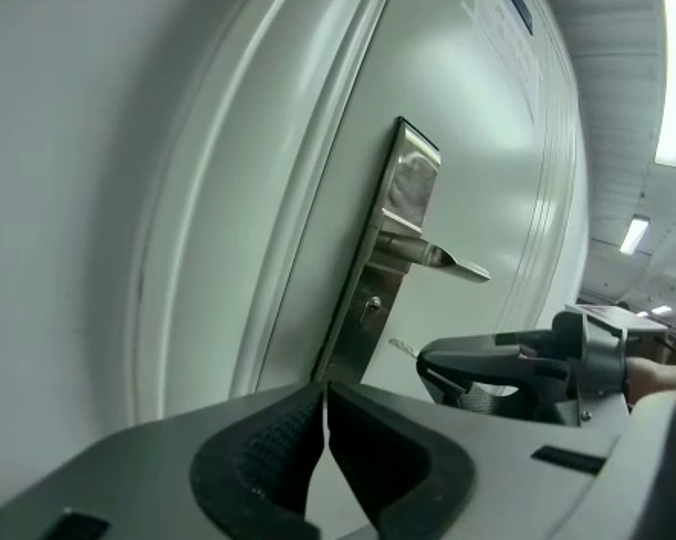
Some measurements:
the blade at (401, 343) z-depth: 0.312 meters
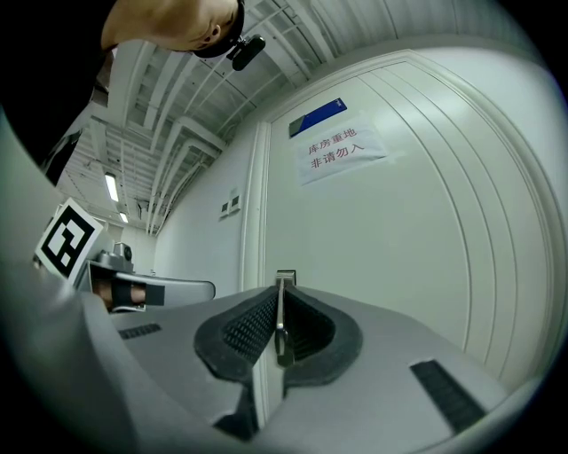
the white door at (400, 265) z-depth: 0.230 meters
